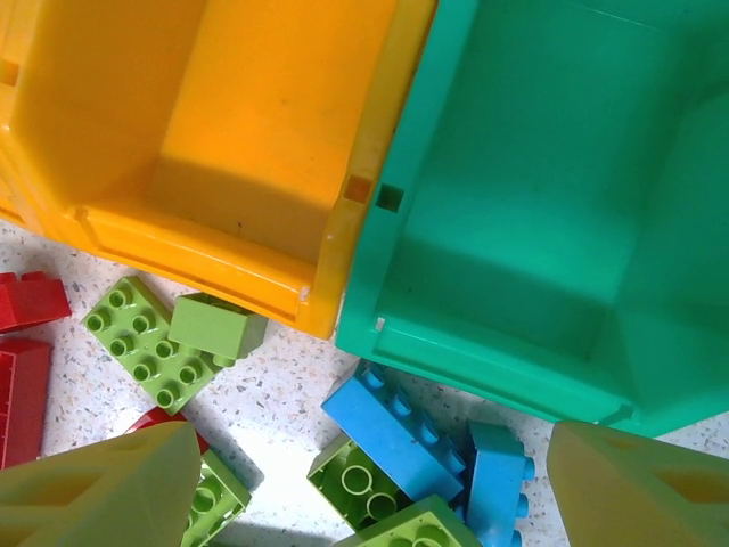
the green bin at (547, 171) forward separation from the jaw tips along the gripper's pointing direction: 13.0 centimeters
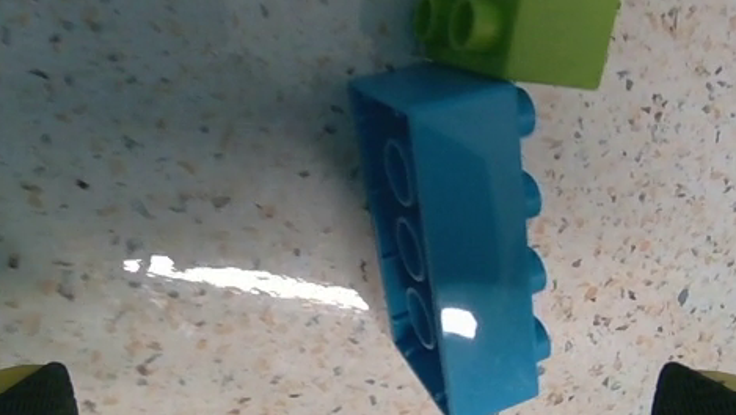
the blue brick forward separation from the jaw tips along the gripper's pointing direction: 2.0 centimeters
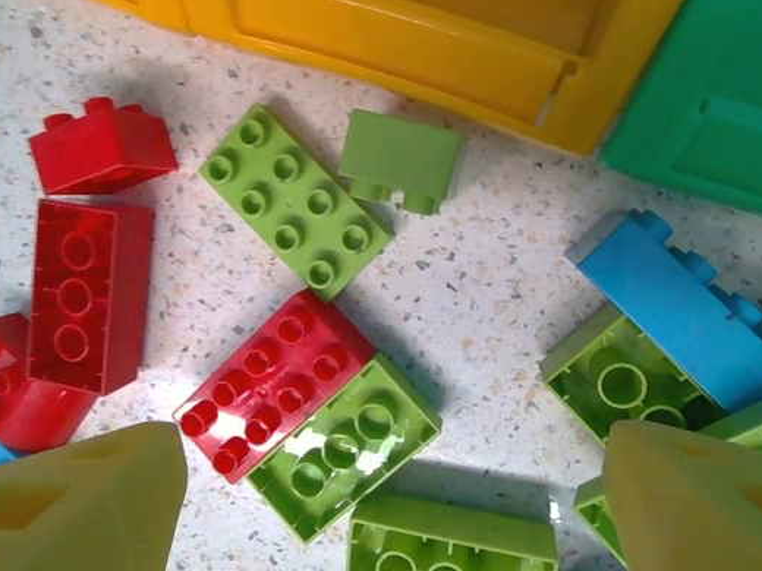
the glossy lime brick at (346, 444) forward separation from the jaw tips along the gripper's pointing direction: 7.4 centimeters
